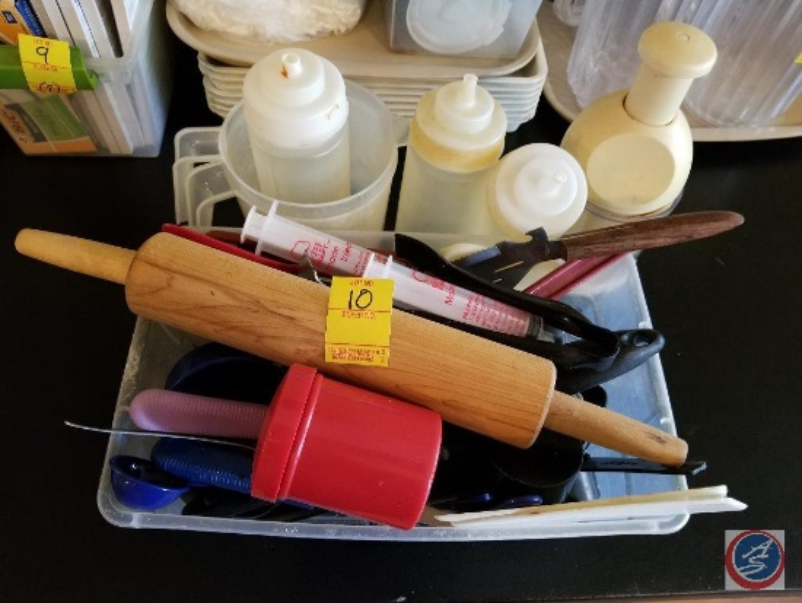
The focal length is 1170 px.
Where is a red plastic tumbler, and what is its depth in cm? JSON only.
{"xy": [346, 450], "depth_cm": 68.4}
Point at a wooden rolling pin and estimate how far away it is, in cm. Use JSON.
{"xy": [296, 335], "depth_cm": 70.7}
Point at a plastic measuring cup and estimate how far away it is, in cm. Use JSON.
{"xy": [363, 167], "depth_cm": 90.5}
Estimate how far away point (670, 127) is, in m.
0.834
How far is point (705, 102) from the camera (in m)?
0.996
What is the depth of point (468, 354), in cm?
70.8
